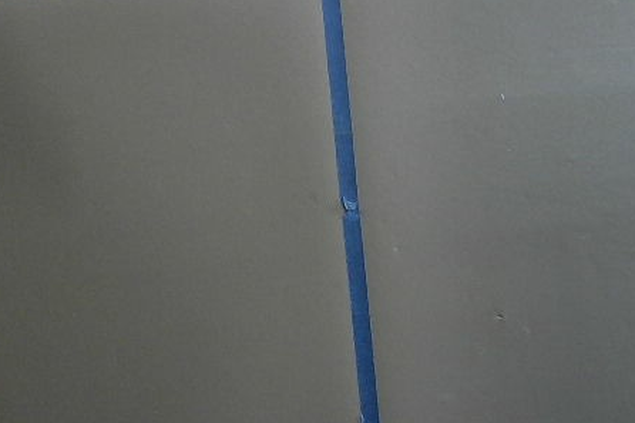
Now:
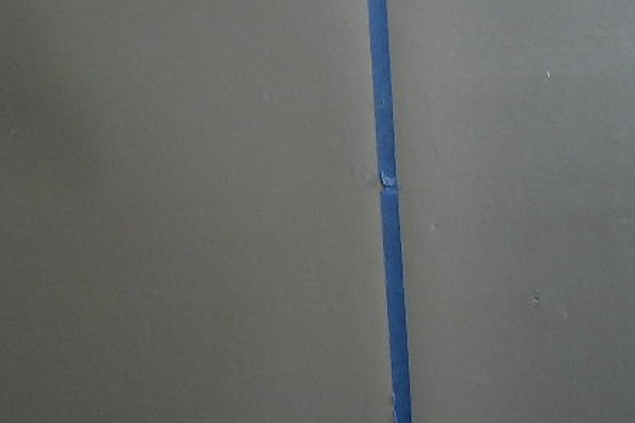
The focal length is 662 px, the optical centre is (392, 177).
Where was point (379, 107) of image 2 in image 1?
[339, 133]
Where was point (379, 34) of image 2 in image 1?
[337, 63]
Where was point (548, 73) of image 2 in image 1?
[503, 96]
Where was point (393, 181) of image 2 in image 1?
[355, 205]
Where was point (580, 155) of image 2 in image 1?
[536, 175]
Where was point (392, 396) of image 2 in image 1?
[360, 418]
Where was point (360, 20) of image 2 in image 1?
[318, 49]
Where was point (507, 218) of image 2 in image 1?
[468, 238]
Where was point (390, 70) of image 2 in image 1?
[349, 97]
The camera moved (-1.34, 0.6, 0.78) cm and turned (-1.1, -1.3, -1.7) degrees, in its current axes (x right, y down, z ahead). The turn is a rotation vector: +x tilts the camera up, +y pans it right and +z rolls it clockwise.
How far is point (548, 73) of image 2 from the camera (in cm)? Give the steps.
Match in image 1: (503, 96)
Lens distortion: small
With the camera's turn undone = (503, 96) rotated by (1.1, 1.3, 1.7) degrees = (521, 86)
Disparity in x = 521 - 548 = -27 px
Pixels from centre = 521 - 392 = 129 px
Depth = (focal length · move right - pixels from centre · move ahead) / disparity = (662 · (-1.34) - 129 · 0.78) / (-27) = (-887.08 - 100.62) / (-27) = -987.7 / (-27) = 36.6 cm
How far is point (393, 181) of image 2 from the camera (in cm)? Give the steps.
Match in image 1: (355, 205)
Lens distortion: small
With the camera's turn undone = (355, 205) rotated by (1.1, 1.3, 1.7) degrees = (369, 191)
Disparity in x = 369 - 393 = -24 px
Pixels from centre = 369 - 392 = -23 px
Depth = (focal length · move right - pixels from centre · move ahead) / disparity = (662 · (-1.34) - (-23) · 0.78) / (-24) = (-887.08 - (-17.94)) / (-24) = -869.14 / (-24) = 36.2 cm
